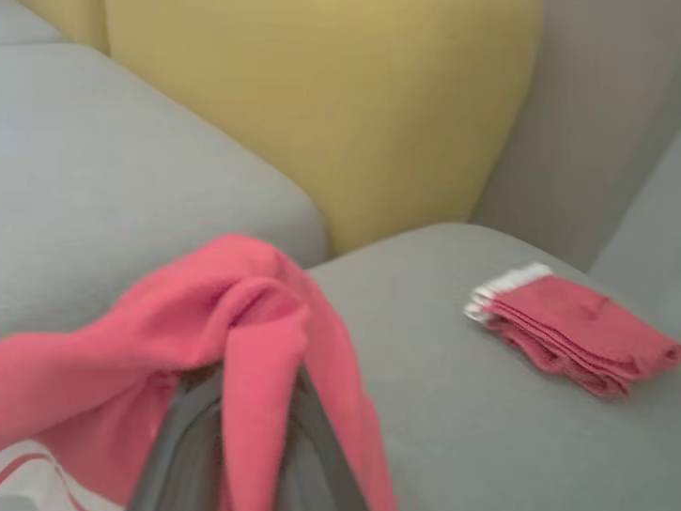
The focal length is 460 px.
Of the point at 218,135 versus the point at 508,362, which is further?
the point at 218,135

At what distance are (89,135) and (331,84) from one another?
0.417 metres

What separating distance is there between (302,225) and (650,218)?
745mm

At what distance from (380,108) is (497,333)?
1.189ft

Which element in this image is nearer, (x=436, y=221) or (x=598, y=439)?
(x=598, y=439)

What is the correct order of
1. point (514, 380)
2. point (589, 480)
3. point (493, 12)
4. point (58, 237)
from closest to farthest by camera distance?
point (589, 480)
point (514, 380)
point (58, 237)
point (493, 12)

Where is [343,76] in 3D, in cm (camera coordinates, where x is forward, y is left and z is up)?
(72.5, -0.1, 27.1)

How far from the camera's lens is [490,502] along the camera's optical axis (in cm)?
34.5

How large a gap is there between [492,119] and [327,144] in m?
0.262

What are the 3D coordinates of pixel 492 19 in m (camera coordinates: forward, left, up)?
(0.682, -0.199, 0.317)

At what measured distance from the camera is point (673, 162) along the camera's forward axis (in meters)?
1.008

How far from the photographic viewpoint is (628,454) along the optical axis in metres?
0.420

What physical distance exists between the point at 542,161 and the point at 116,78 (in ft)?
3.051

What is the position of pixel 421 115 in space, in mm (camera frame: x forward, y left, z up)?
(689, -108, 195)

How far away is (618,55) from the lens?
0.768 m

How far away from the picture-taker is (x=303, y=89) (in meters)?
0.786

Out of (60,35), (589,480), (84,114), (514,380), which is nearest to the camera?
(589,480)

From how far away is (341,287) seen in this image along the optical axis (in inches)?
21.03

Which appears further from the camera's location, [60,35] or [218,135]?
[60,35]

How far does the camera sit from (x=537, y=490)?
36.5 centimetres

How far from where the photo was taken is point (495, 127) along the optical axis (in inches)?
32.50

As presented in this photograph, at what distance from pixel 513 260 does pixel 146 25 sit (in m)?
1.042

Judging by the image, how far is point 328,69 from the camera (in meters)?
0.740
